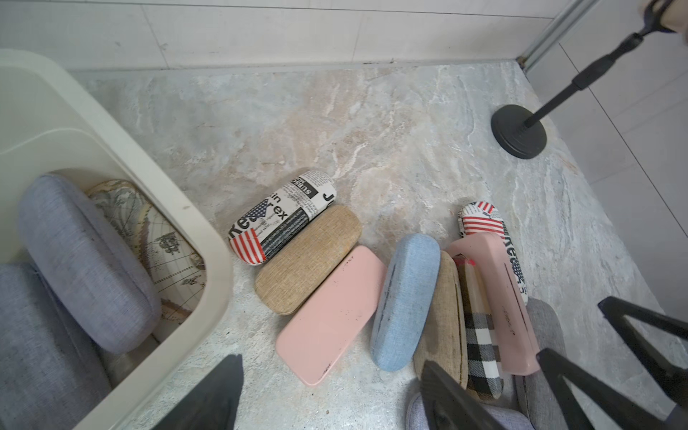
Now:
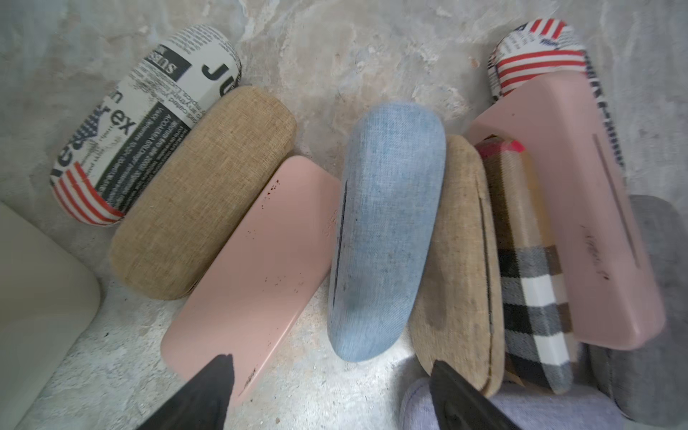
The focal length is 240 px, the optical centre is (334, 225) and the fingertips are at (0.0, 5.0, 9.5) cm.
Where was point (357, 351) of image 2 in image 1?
[389, 361]
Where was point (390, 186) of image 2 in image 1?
[416, 270]
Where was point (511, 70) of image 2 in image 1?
[469, 223]
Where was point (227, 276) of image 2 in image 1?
[321, 305]
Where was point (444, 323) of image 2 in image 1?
[436, 349]
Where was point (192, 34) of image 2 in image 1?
[318, 177]
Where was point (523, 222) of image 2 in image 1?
[475, 300]
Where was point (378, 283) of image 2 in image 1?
[405, 320]
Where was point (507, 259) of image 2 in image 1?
[468, 319]
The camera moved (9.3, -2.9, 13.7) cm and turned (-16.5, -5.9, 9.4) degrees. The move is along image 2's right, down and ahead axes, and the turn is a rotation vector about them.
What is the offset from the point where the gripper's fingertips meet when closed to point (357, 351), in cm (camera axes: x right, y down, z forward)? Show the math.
Same point in image 1: (389, 361)
Lens distortion: small
With the camera's turn undone = (389, 361) rotated by (16.5, 5.9, -9.4) degrees = (423, 272)
Shift in y = 272 - 351 = -79 px
Pixels from centre = 272 - 225 = 47 px
Depth = (focal length * move down - pixels from centre * move ahead) / shift = (240 * (-2.9) - 47 * 13.7) / (-79) = (-696 - 643.9) / (-79) = -1339.9 / (-79) = 17.0 cm
Right of the camera ≈ 1.7 cm
Down from the camera ≈ 8.4 cm
From the fingertips = (right, down, depth) - fingertips = (1.7, 8.4, 17.0) - (0.0, 5.0, 9.5) = (1.7, 3.4, 7.5) cm
Would closing now pinch that exact spot? no
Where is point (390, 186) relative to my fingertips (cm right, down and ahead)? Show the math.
Same point in image 1: (416, 270)
Lens distortion: small
With the camera's turn undone = (416, 270) rotated by (16.5, 5.9, -9.4) degrees = (445, 184)
Shift in x = 445 - 390 = 55 px
Pixels from centre = 445 - 334 = 111 px
Depth = (focal length * move right - pixels from centre * move ahead) / shift = (240 * 9.3 - 111 * 13.7) / 55 = (2232 - 1520.7) / 55 = 711.3 / 55 = 12.9 cm
Right of the camera ≈ 3.0 cm
Down from the camera ≈ -1.9 cm
From the fingertips = (right, down, depth) - fingertips = (3.0, -1.9, 12.9) - (0.0, 5.0, 9.5) = (3.0, -6.9, 3.4) cm
Would closing now pinch that exact spot? no
